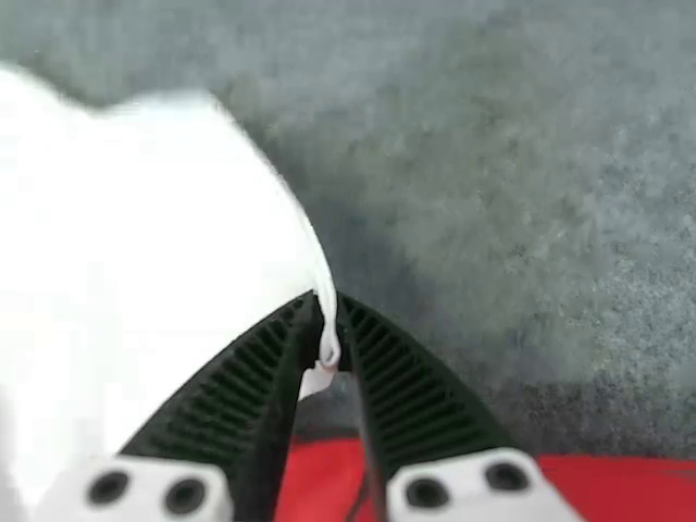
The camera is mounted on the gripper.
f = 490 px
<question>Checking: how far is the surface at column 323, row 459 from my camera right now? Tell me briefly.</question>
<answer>Around 14.8 centimeters.</answer>
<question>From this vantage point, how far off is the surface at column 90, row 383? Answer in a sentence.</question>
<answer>It's 15.5 centimeters away.</answer>
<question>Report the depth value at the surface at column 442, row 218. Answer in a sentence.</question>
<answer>It's 18.0 centimeters away.</answer>
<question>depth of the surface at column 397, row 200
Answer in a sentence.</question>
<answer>I'd estimate 17.8 centimeters.</answer>
